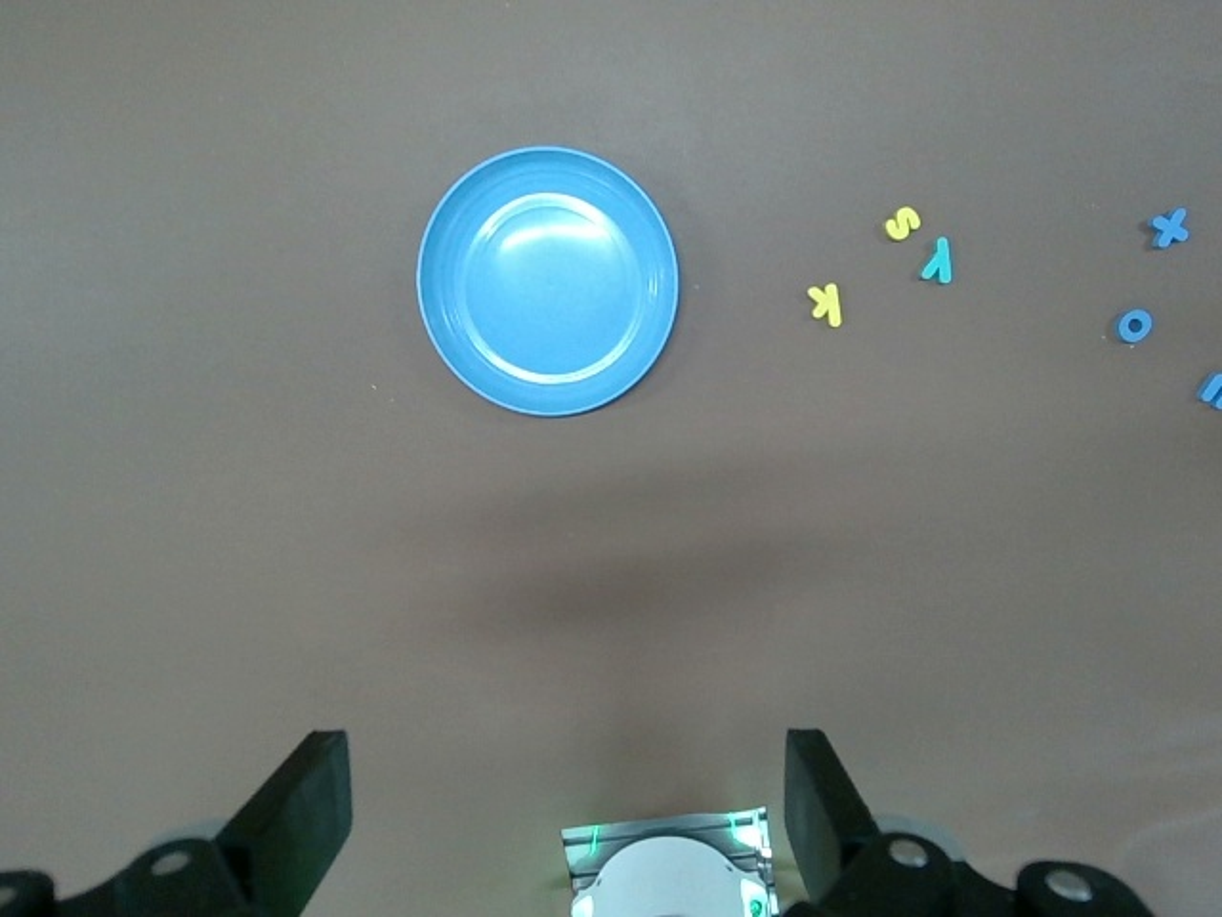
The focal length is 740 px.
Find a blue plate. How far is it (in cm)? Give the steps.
Location: (548, 268)
Edge pixels: (547, 148), (547, 415)
Apparent size = 415 - 148 = 267 px
True size ≈ 19.7 cm
Depth = focal length × true size / apparent size = 740 × 19.7 / 267 = 54.6 cm
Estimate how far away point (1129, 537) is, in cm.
61.9
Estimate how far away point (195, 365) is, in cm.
59.6
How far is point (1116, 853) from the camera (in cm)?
69.1
